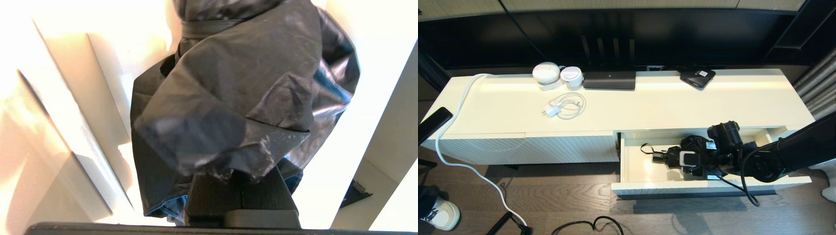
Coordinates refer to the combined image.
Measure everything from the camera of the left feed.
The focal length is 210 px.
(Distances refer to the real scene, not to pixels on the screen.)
Any idea how far the spot at pixel column 347, row 82 is from the spot at pixel column 331, row 98?
Approximately 2 centimeters
Please report the distance between the lens and the spot at pixel column 347, row 82.
Approximately 13 centimeters
What's the z-distance of the spot at pixel column 331, row 98 from the camera?
Approximately 12 centimeters
I want to know how far the spot at pixel column 340, row 101 is from the camera.
Approximately 12 centimeters
